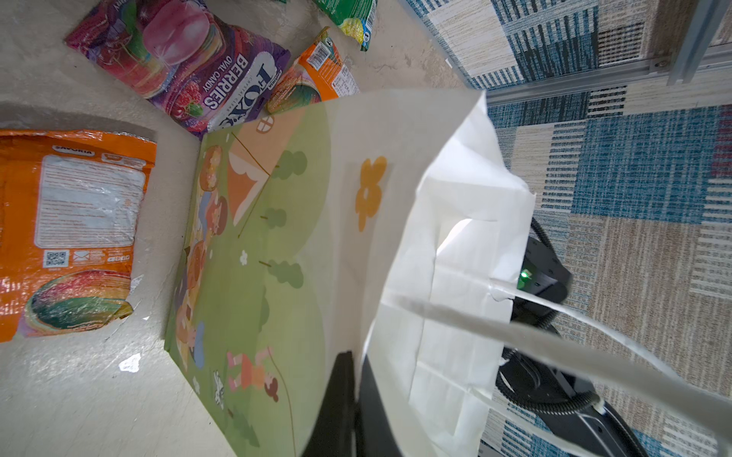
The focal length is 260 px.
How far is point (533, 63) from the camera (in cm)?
61.5
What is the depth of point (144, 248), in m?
0.245
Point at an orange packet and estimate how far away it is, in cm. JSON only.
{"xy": [74, 178], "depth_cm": 18.8}
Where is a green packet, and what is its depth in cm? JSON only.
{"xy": [357, 24], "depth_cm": 36.3}
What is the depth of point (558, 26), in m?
0.506
